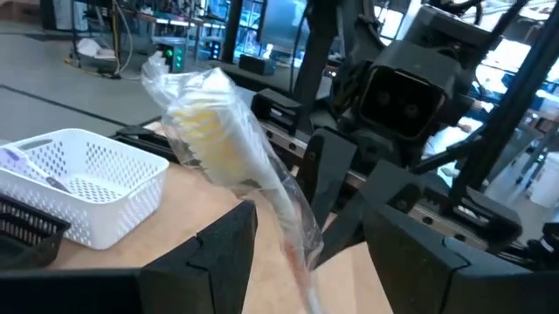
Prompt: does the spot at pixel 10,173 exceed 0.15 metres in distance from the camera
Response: Yep

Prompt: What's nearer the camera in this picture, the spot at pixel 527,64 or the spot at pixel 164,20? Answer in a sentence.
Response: Of the spot at pixel 527,64 and the spot at pixel 164,20, nearest the camera position is the spot at pixel 527,64.

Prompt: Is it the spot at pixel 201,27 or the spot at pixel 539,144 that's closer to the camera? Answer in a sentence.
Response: Of the spot at pixel 201,27 and the spot at pixel 539,144, nearest the camera position is the spot at pixel 539,144.

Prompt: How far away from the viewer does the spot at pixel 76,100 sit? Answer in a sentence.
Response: The spot at pixel 76,100 sits 2.86 metres from the camera.

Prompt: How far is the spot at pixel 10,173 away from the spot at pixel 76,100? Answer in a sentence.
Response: distance from the spot at pixel 10,173 to the spot at pixel 76,100 is roughly 3.15 metres

